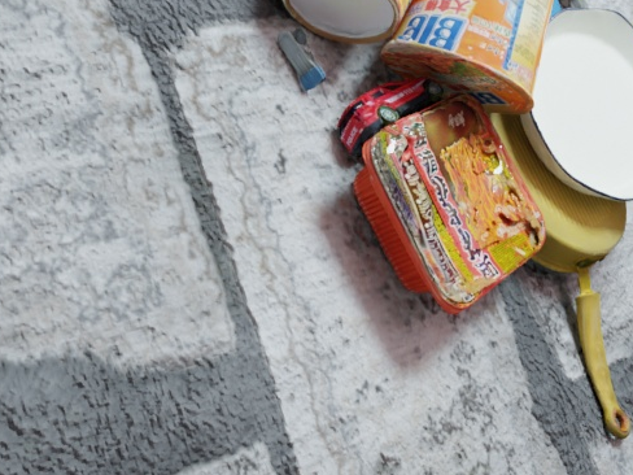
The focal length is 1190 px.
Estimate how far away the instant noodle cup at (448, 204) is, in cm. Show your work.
Edges: (394, 121), (487, 292)
True size: about 17.2 cm
Apparent size = sqrt((487 - 394)^2 + (292 - 121)^2) = 195 px
Depth = focal length * true size / apparent size = 1190 * 17.2 / 195 = 105.0 cm
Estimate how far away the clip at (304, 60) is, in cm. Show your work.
Edges: (287, 31), (315, 88)
True size: about 5.5 cm
Apparent size = sqrt((315 - 287)^2 + (88 - 31)^2) = 64 px
Depth = focal length * true size / apparent size = 1190 * 5.5 / 64 = 102.3 cm
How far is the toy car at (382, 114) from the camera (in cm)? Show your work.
Edges: (345, 152), (435, 83)
True size: about 10.1 cm
Apparent size = sqrt((435 - 345)^2 + (152 - 83)^2) = 113 px
Depth = focal length * true size / apparent size = 1190 * 10.1 / 113 = 106.4 cm
